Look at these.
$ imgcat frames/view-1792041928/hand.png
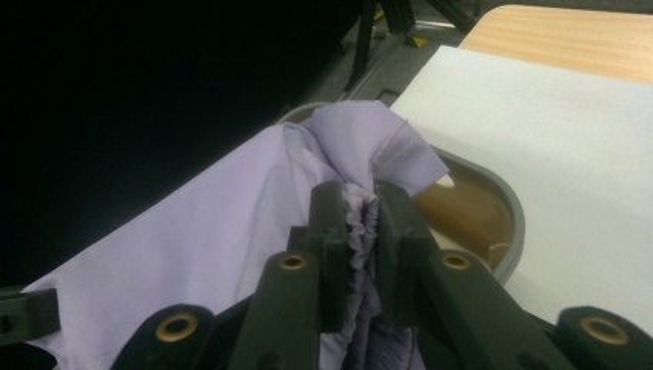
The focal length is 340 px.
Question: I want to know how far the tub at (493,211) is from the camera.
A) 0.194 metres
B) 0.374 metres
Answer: A)

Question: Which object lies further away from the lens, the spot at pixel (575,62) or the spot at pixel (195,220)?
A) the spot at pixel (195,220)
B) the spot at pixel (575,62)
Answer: B)

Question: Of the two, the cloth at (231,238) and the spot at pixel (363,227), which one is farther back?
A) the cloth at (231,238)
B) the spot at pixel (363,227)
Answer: A)

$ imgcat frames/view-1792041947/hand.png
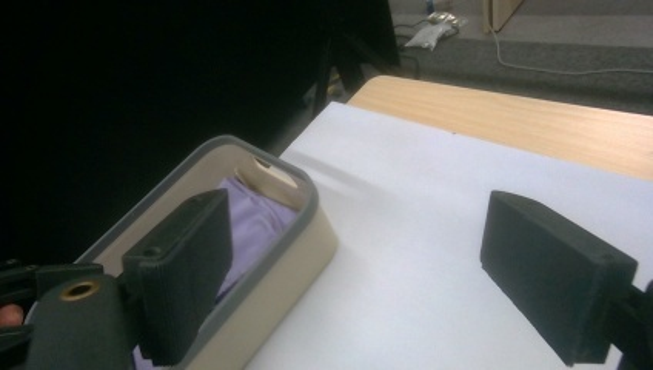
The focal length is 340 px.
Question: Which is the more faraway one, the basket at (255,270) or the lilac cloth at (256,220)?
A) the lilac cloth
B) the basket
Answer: A)

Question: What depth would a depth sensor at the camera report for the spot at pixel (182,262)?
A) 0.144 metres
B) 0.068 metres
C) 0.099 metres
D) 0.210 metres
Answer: B)

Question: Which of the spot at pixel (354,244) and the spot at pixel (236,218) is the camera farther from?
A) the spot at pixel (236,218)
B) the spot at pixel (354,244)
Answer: A)

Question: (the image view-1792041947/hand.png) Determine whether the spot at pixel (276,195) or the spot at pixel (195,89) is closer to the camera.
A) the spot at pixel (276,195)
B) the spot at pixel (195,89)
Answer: A)

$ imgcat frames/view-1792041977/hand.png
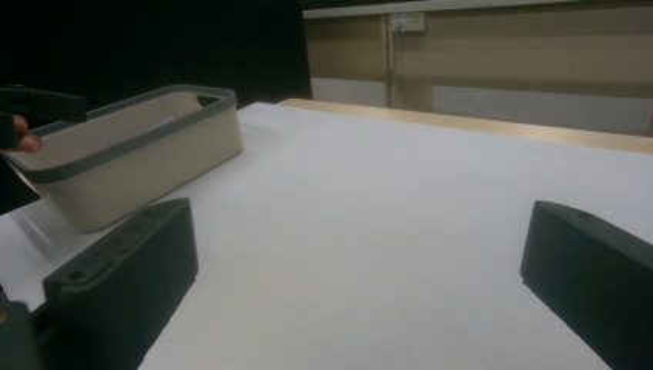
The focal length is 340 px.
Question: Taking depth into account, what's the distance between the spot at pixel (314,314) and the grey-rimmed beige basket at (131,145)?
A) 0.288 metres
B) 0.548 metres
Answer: A)

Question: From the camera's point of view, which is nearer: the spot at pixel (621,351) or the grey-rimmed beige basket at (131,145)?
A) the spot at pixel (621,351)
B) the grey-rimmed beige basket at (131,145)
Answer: A)

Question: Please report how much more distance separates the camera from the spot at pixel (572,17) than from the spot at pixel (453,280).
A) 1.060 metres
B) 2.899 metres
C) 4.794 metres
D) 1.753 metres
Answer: A)

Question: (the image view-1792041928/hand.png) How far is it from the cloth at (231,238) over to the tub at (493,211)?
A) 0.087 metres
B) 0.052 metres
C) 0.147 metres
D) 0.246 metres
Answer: C)

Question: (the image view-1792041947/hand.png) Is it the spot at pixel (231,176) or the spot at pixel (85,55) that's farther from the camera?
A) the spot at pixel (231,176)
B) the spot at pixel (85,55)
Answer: B)

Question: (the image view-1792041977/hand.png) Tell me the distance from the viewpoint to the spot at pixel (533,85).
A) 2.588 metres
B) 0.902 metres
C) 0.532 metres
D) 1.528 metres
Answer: D)

